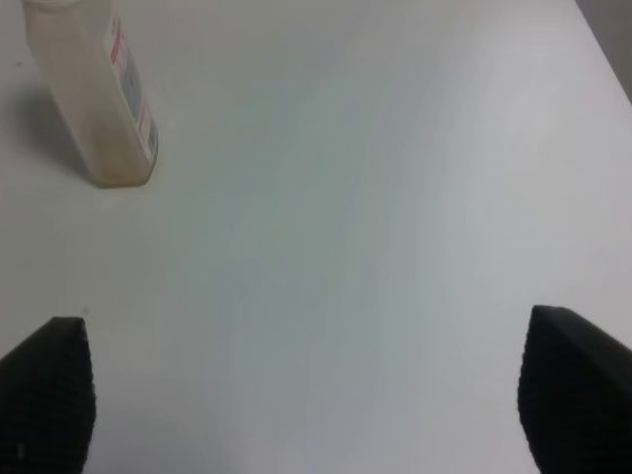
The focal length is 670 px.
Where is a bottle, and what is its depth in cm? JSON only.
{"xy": [89, 82], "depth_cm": 34.5}
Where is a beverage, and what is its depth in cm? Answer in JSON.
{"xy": [122, 167], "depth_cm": 39.9}
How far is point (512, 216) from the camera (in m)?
0.39
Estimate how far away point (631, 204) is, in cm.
38.5
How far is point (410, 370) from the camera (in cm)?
33.2
